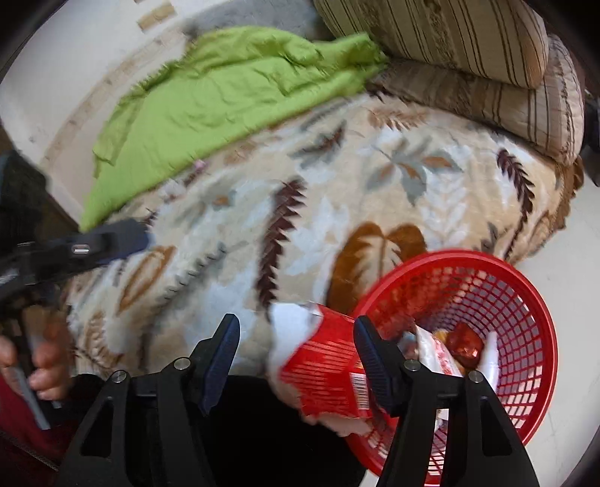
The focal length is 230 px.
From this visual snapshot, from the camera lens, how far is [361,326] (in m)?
0.103

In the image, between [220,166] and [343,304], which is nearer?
[343,304]

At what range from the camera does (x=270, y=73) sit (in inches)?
22.16

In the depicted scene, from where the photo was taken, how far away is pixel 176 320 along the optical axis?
26.3 cm

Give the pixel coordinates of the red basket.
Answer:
(524, 299)

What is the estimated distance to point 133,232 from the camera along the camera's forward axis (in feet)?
0.334

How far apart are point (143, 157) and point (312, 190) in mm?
636

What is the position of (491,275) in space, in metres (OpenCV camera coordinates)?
(0.187, 0.016, 0.160)

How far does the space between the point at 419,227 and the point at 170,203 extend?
1.733ft

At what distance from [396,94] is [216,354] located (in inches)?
25.82

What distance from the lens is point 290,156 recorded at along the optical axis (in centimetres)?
40.7

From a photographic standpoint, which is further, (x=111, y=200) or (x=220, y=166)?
(x=111, y=200)

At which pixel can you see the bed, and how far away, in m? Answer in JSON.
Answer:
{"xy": [375, 232], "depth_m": 0.237}

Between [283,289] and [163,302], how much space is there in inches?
7.26

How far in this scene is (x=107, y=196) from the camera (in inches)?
23.30

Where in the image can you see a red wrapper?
[326, 378]

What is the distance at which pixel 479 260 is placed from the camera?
16.3 cm

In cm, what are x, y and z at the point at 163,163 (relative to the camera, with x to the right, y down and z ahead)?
(-40.9, -29.5, 58.3)

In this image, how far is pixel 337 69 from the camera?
1.614 ft
